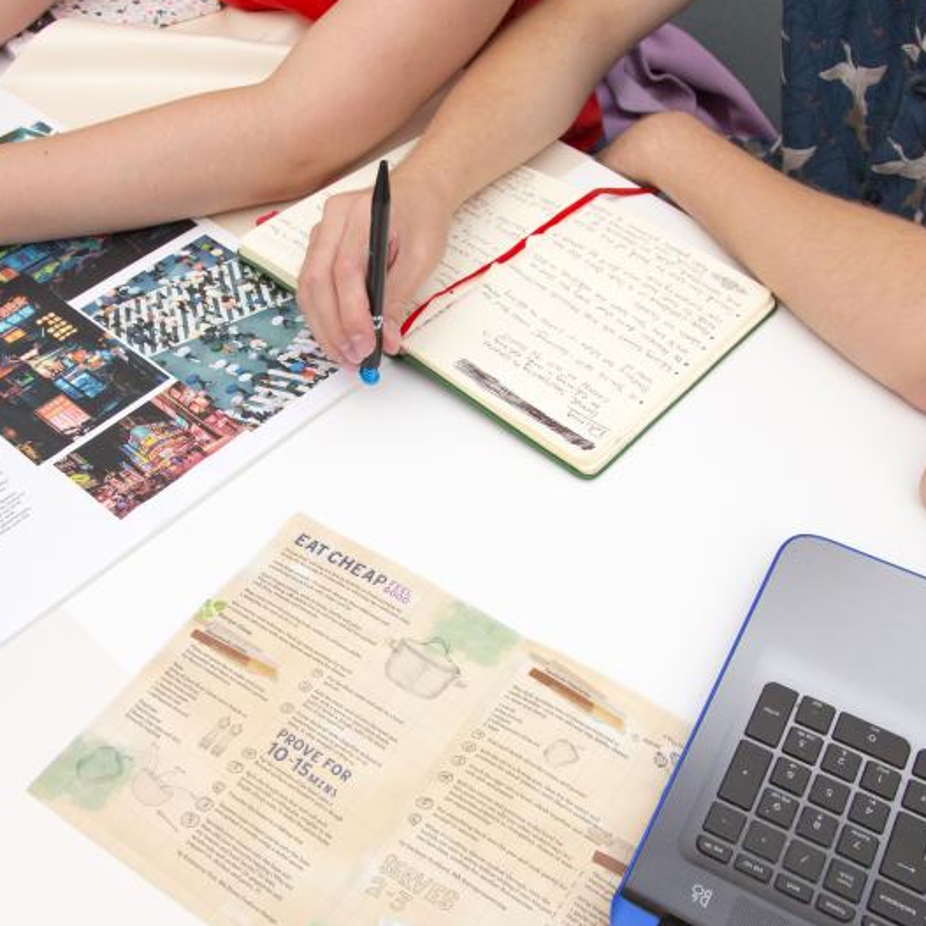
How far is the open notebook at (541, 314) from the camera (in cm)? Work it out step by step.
Opposite edges: (241, 240), (774, 307)
Real size ≈ 36.7 cm
Apparent size = √((774 − 241)² + (307 − 240)²) = 537 px
Focal length ≈ 1050 px
Distance = focal length × real size / apparent size = 1050 × 36.7 / 537 = 71.8 cm
